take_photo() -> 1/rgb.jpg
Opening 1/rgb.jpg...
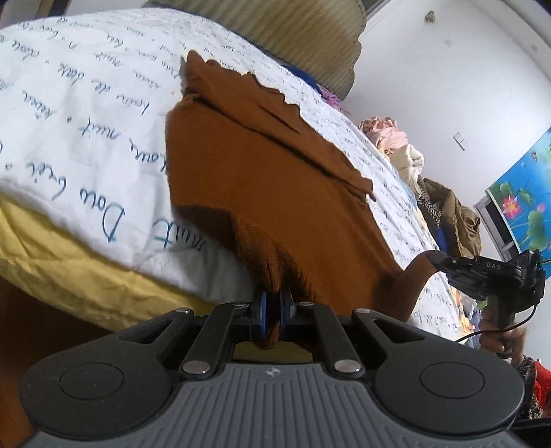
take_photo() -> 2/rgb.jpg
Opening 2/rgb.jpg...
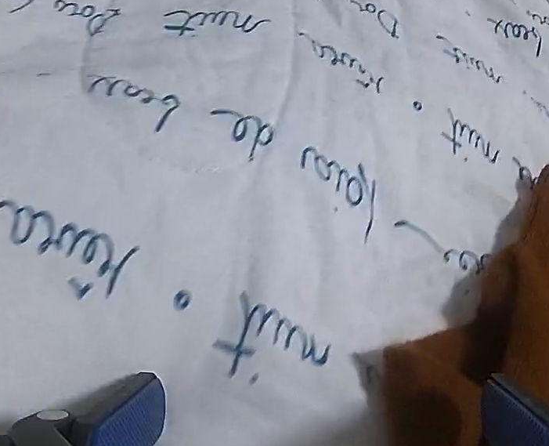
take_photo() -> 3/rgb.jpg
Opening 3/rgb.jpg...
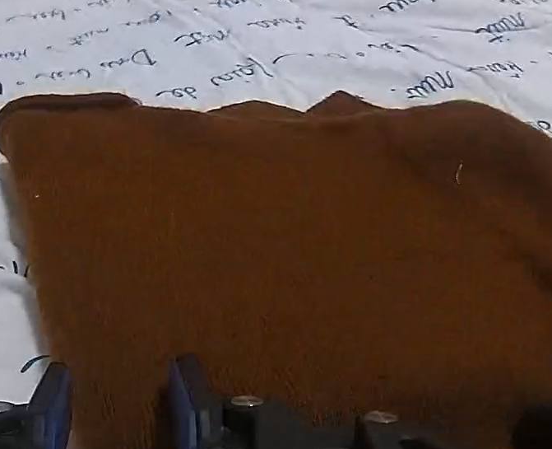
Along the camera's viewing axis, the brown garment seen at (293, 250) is 20 cm out.
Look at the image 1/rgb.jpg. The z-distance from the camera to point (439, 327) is 44 cm.
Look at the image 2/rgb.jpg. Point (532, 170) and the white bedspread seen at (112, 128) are 20 cm apart.
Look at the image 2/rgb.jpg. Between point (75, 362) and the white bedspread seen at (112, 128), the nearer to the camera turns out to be point (75, 362).
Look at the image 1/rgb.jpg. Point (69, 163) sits 13 cm from the camera.
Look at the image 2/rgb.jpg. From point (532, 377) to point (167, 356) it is 12 cm.
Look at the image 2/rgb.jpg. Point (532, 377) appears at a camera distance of 18 cm.
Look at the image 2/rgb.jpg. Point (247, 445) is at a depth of 15 cm.
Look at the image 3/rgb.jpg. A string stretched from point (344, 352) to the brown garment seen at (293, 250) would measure 4 cm.
